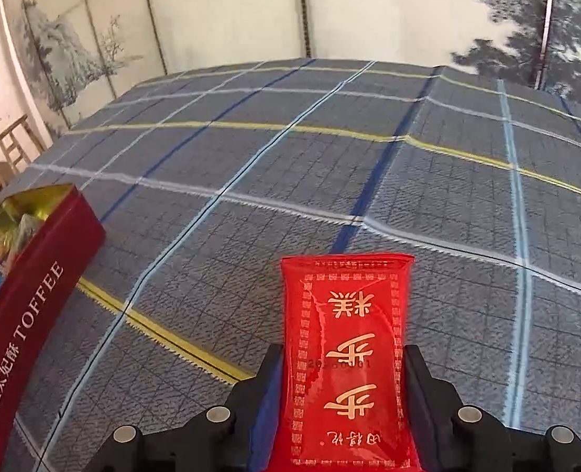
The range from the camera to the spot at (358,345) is 10.9 centimetres.
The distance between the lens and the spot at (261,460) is 7.0 centimetres.
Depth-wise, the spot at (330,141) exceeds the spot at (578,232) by 11.6 centimetres.
